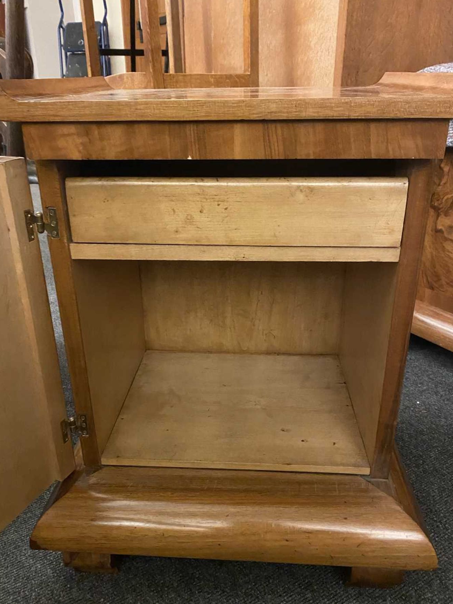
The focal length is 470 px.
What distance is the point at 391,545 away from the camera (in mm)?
524

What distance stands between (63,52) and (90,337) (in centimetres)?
375

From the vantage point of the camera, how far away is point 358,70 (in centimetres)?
94

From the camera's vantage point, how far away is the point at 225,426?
28.3 inches

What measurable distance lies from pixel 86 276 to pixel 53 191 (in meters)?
0.12

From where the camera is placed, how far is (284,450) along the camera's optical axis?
66 cm

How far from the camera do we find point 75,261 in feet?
1.77

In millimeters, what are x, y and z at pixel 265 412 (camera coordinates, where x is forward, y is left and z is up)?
(753, -63, -178)

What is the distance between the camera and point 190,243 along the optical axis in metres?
0.50

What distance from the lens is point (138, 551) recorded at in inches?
21.5

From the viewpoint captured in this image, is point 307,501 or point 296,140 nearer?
point 296,140

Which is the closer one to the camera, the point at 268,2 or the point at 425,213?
the point at 425,213

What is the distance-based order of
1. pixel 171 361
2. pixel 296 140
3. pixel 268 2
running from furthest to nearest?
pixel 268 2
pixel 171 361
pixel 296 140

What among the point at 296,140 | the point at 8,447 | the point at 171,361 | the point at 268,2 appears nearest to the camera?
the point at 296,140

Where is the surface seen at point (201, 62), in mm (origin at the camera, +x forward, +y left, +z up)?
(1729, 93, 887)

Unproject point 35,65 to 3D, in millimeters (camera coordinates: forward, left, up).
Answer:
(3765, 1543, 1911)

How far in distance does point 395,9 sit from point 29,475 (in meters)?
1.05

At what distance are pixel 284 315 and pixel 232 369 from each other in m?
0.15

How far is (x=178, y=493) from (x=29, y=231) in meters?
0.36

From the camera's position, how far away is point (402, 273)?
19.8 inches

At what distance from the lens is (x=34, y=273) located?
529 mm

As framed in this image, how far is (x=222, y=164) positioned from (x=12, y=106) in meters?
0.36

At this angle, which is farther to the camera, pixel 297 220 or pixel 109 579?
pixel 109 579
